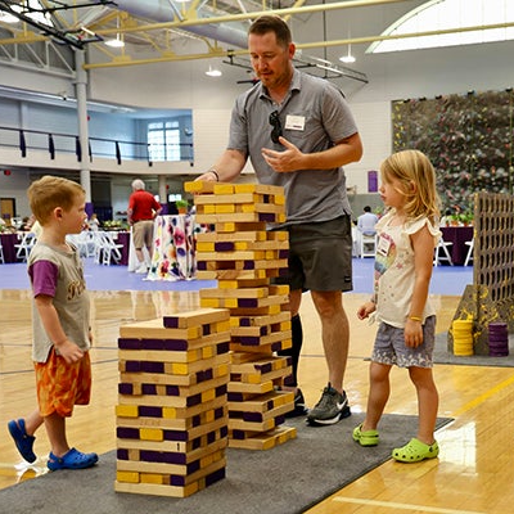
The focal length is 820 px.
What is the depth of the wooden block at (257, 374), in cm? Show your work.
Opposite edges: (230, 376), (290, 374)
Physical size ≈ 23.2 cm
Size in the image = √((290 − 230)² + (376 − 374)²) = 60 px
Distance = focal length × physical size / size in the image = 820 × 23.2 / 60 = 317.1 cm
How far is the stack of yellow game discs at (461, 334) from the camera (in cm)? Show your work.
Opposite edges: (461, 318), (462, 356)
Physical size ≈ 24.8 cm
Size in the image = √((462 − 461)² + (356 − 318)²) = 38 px
Distance = focal length × physical size / size in the image = 820 × 24.8 / 38 = 535.2 cm
